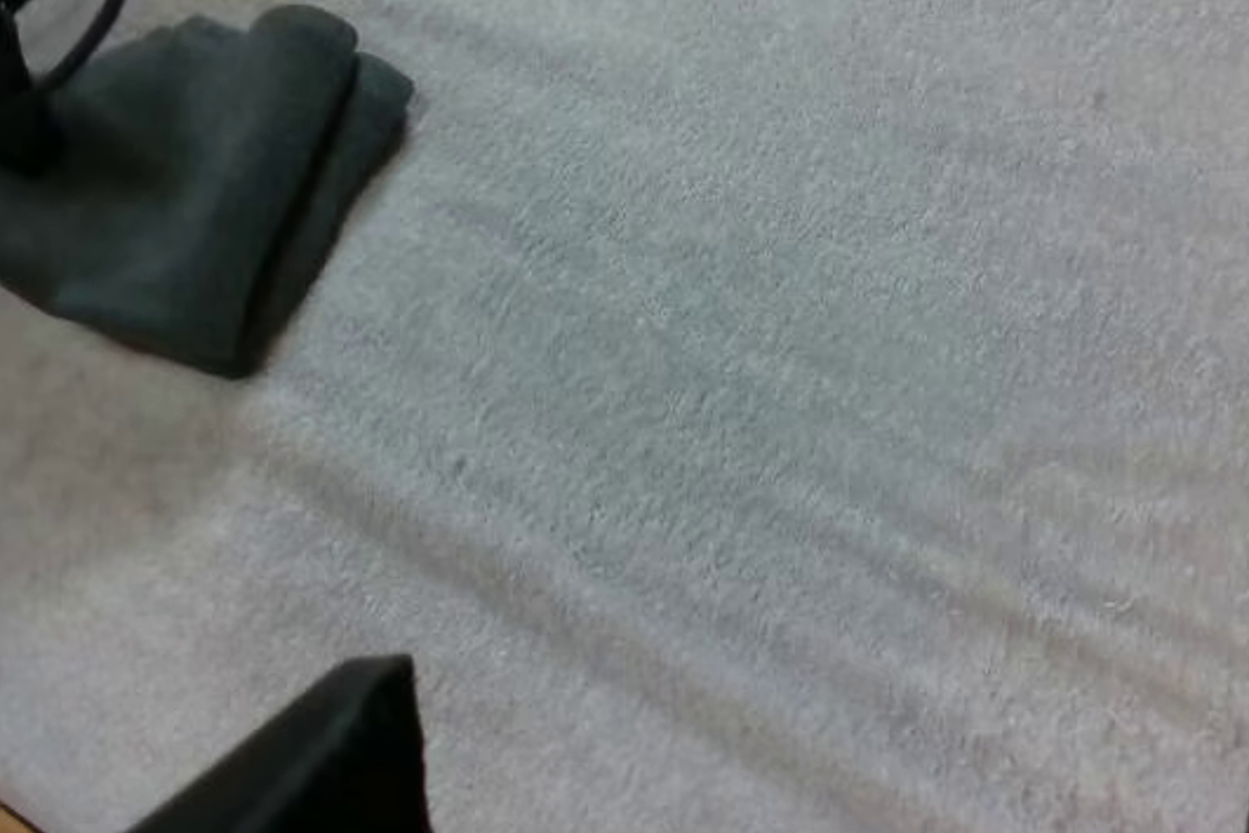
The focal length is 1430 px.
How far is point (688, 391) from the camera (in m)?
0.498
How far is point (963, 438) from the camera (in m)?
0.459
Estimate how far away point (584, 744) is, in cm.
45.2
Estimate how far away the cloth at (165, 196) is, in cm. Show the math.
Real size ≈ 14.7 cm
Edges: (87, 323), (284, 8)
Size in pixels = sqrt((284 - 87)^2 + (323 - 8)^2) = 372 px
Distance from the camera = focal length * real size / size in pixels = 1430 * 14.7 / 372 = 56.5 cm
